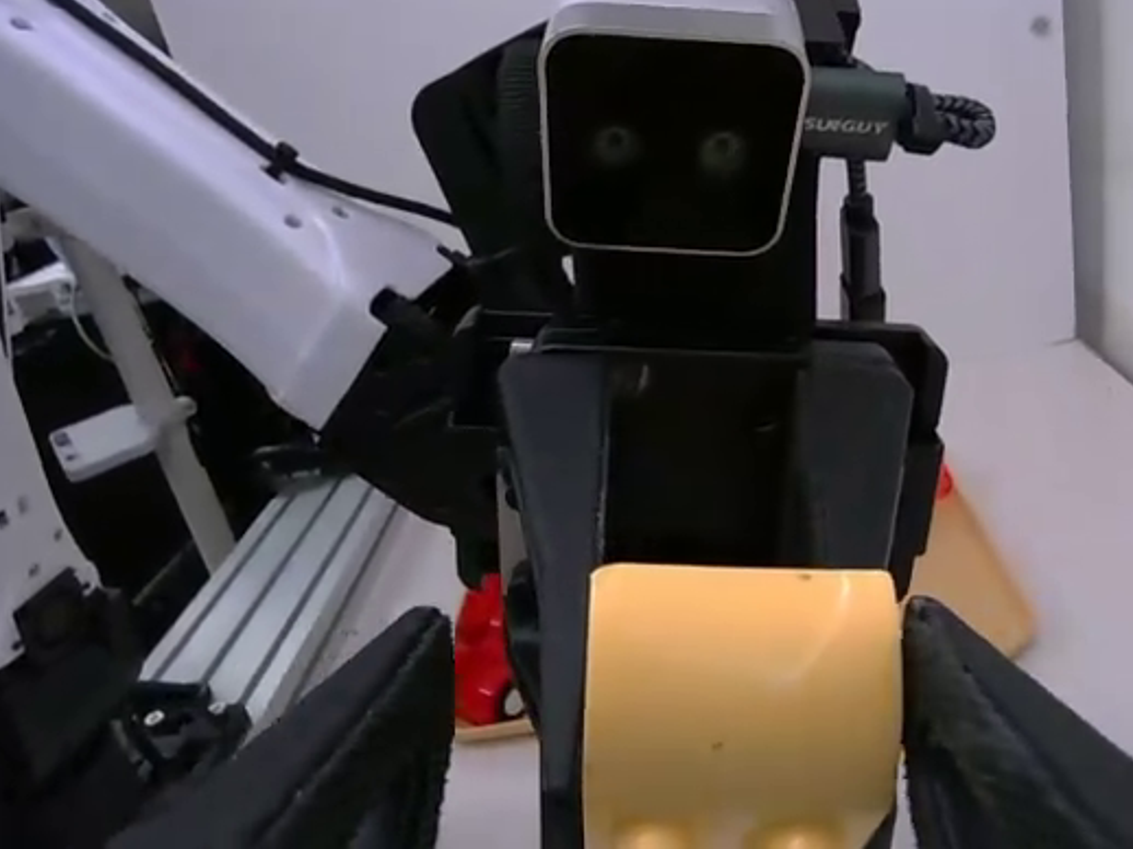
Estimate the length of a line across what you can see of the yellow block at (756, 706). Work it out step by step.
True size ≈ 3.2 cm
Endpoints: (585, 706), (902, 706)
Apparent size = 902 - 585 = 317 px
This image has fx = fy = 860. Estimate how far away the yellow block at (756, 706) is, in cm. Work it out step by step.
Depth = focal length · true size / apparent size = 860 · 3.2 / 317 = 8.7 cm
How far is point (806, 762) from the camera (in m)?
0.085
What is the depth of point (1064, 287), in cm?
84.7
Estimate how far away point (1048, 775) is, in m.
0.061
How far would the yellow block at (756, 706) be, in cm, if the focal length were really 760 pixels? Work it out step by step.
Depth = focal length · true size / apparent size = 760 · 3.2 / 317 = 7.7 cm
